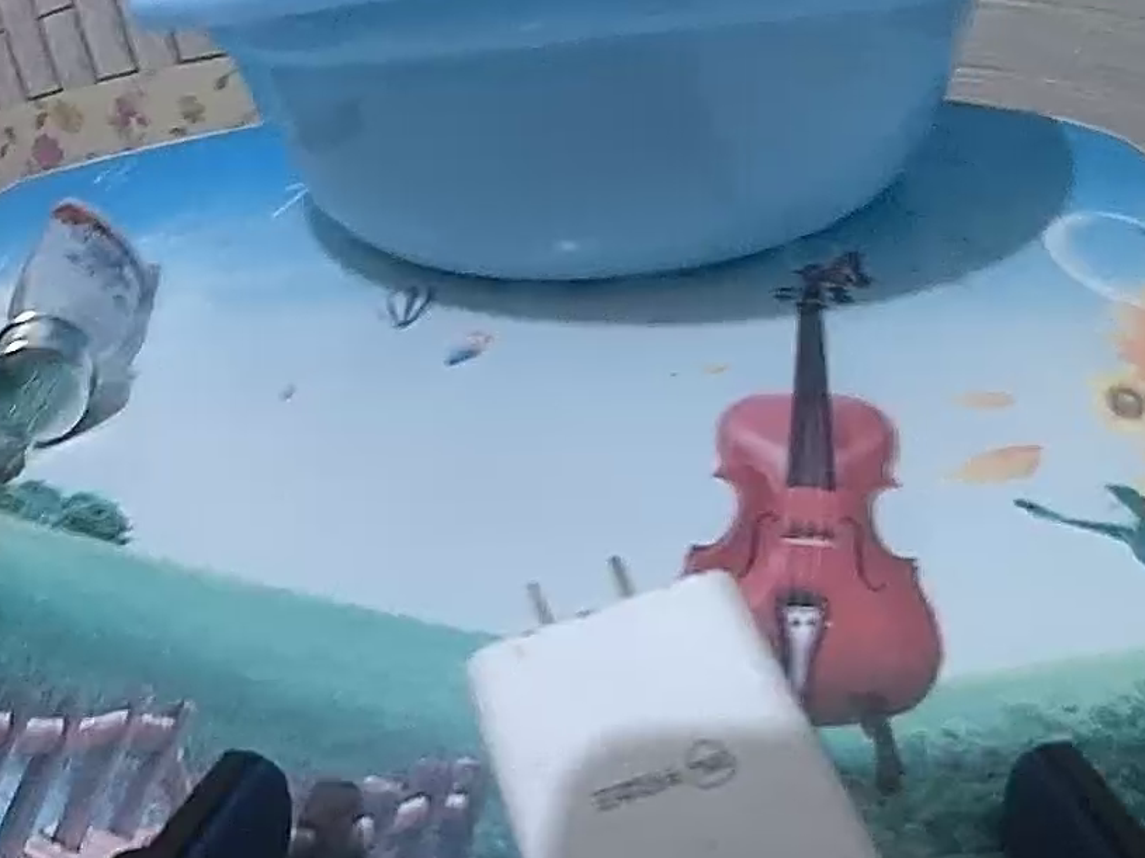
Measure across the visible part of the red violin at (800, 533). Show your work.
Actual span ~ 3.4 cm
Endpoints: (687, 557), (872, 519)
Apparent span = sqrt((872 - 687)**2 + (557 - 519)**2) = 189 px
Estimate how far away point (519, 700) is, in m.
0.102
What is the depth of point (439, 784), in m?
0.122
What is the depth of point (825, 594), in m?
0.140
